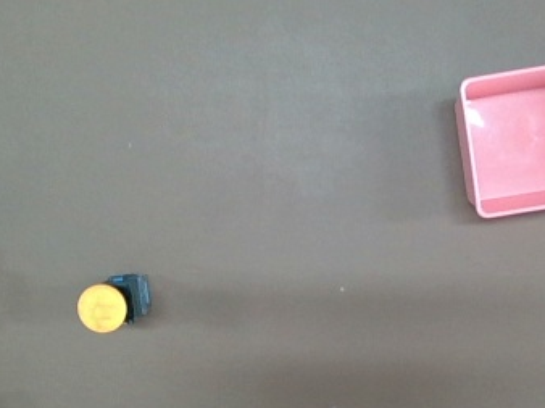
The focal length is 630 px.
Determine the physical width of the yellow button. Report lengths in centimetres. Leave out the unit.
3.8
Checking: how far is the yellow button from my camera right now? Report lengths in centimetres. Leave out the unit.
49.4
